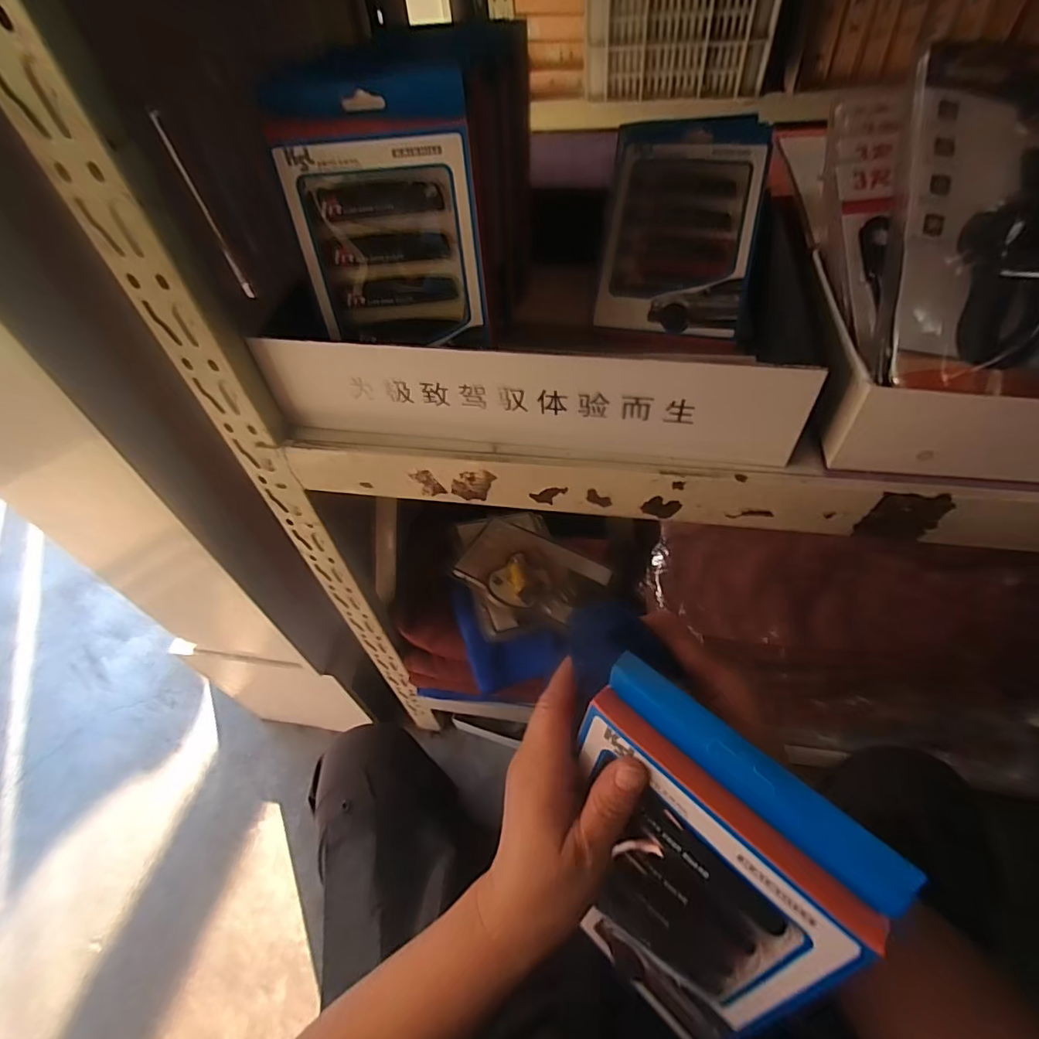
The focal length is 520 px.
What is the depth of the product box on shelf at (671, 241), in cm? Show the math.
Edge pixels: (698, 118), (667, 334)
True span ~ 19.7 cm
Span in the image = sqrt((698 - 667)**2 + (334 - 118)**2) = 218 px
Distance from the camera = focal length * true span / span in the image = 520 * 19.7 / 218 = 47.0 cm
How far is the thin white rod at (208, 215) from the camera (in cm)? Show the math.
Edge pixels: (154, 108), (258, 299)
True span ~ 16.6 cm
Span in the image = sqrt((258 - 154)**2 + (299 - 108)**2) = 217 px
Distance from the camera = focal length * true span / span in the image = 520 * 16.6 / 217 = 39.8 cm
